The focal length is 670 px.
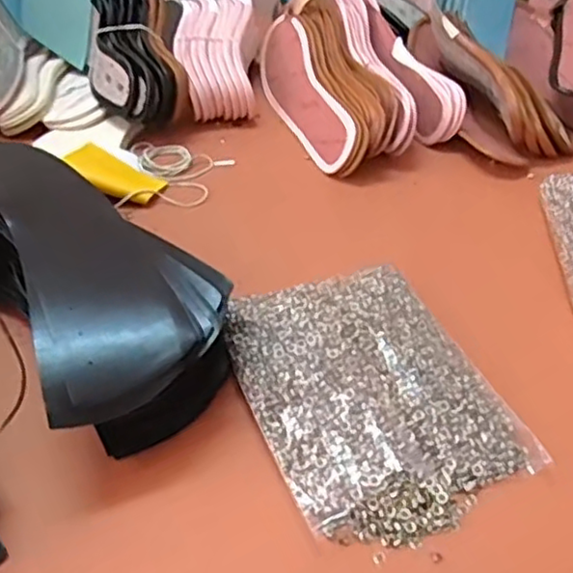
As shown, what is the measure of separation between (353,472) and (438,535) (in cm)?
5.2

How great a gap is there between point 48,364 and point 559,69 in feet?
1.84

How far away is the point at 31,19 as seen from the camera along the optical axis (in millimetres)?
720

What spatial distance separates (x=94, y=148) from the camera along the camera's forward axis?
58.2cm

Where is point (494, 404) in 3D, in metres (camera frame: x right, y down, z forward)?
(0.121, 0.069, 0.389)

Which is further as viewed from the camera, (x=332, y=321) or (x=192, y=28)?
(x=192, y=28)

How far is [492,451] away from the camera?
369 millimetres

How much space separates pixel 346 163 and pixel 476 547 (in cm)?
34.8

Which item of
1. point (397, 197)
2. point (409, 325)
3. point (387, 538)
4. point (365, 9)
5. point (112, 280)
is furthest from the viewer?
point (365, 9)

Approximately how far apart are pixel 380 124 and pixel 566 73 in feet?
0.72

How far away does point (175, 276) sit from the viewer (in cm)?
38.5

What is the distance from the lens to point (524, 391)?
404 mm

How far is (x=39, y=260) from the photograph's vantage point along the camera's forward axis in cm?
38.3

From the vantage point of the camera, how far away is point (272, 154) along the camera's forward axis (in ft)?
2.03

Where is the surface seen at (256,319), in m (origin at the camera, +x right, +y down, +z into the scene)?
(-0.019, 0.021, 0.416)

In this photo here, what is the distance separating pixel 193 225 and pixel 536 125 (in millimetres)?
315

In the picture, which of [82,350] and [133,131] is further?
[133,131]

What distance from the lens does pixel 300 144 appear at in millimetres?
627

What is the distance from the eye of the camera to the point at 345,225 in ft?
1.77

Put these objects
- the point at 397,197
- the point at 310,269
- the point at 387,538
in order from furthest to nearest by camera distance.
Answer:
1. the point at 397,197
2. the point at 310,269
3. the point at 387,538

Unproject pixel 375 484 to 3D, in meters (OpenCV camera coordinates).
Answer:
(0.046, 0.103, 0.349)

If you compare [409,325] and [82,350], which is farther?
[409,325]

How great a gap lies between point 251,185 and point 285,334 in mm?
215
